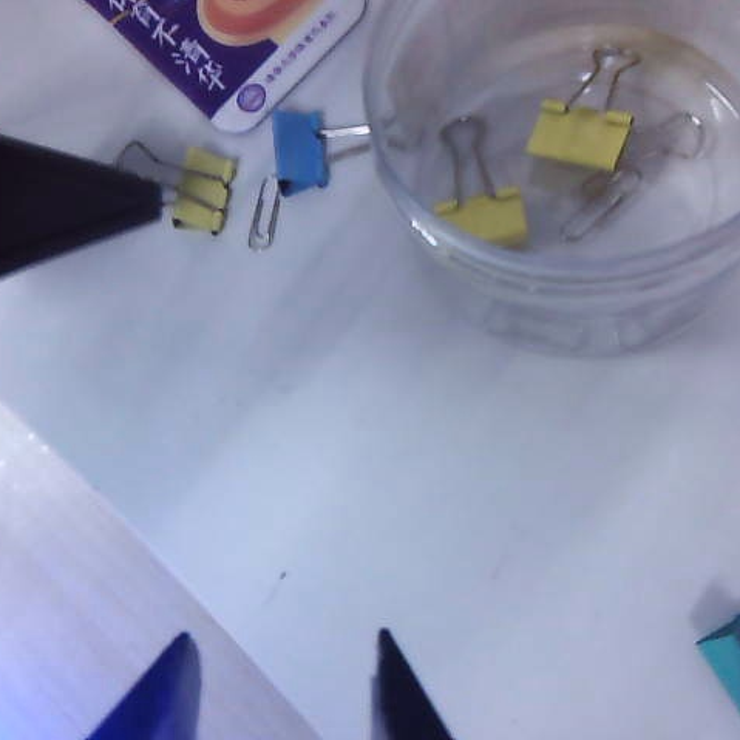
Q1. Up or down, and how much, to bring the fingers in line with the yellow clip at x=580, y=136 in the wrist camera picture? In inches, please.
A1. Up 1.3 inches

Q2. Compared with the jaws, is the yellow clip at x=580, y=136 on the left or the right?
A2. Right

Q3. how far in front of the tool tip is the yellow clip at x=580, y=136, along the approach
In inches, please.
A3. 5.6 inches

